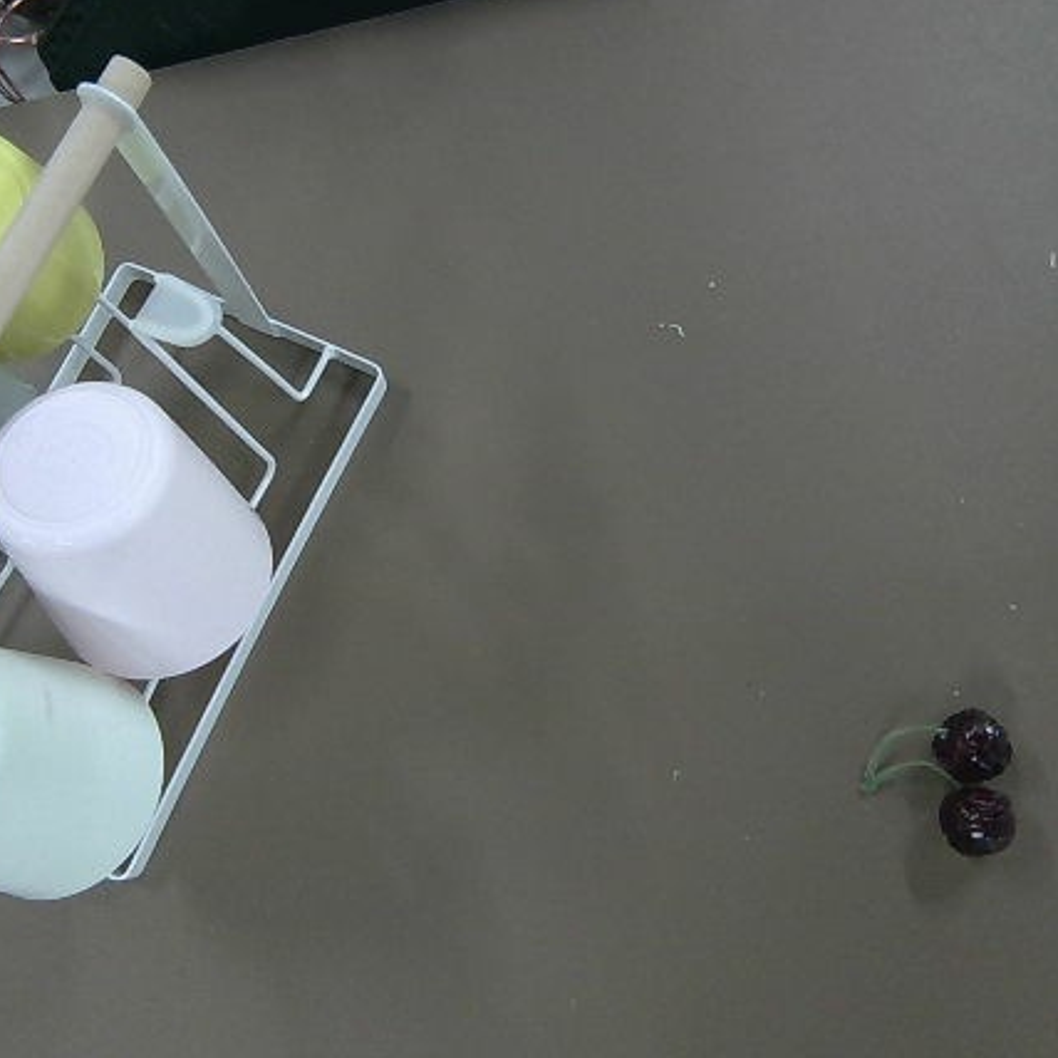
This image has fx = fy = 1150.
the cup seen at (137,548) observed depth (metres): 0.326
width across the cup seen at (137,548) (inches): 2.4
